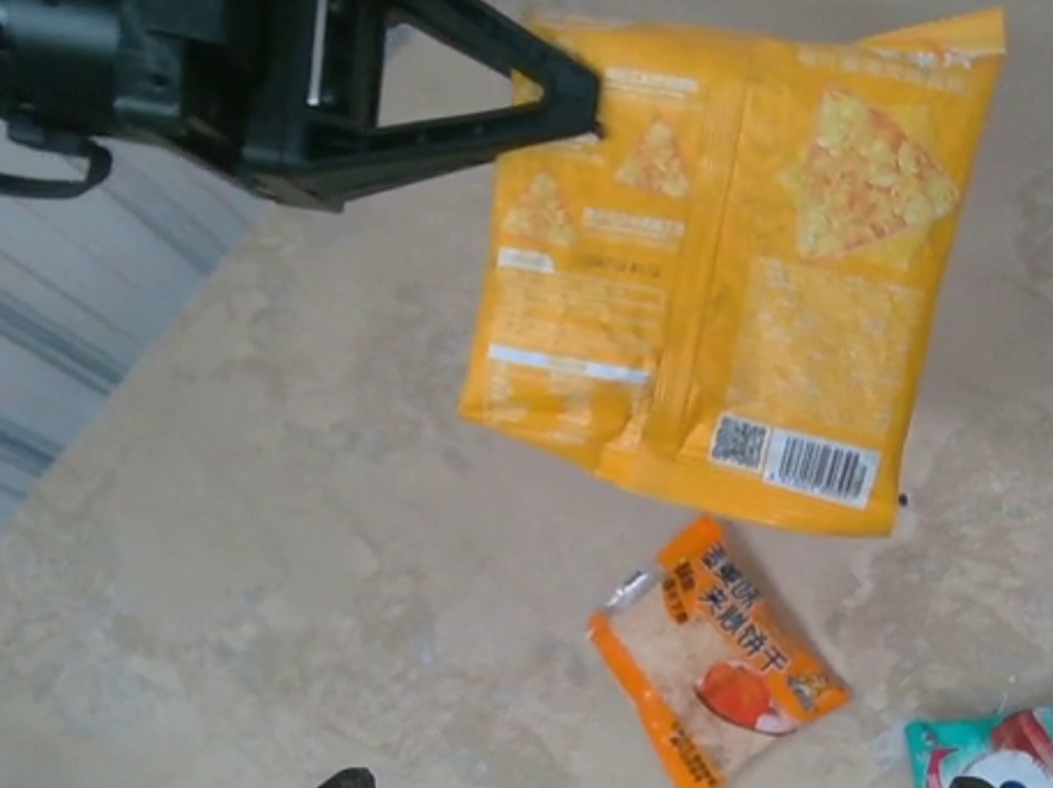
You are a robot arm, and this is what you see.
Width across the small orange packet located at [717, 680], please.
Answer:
2.6 in.
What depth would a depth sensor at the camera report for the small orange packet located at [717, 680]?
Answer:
14.6 in.
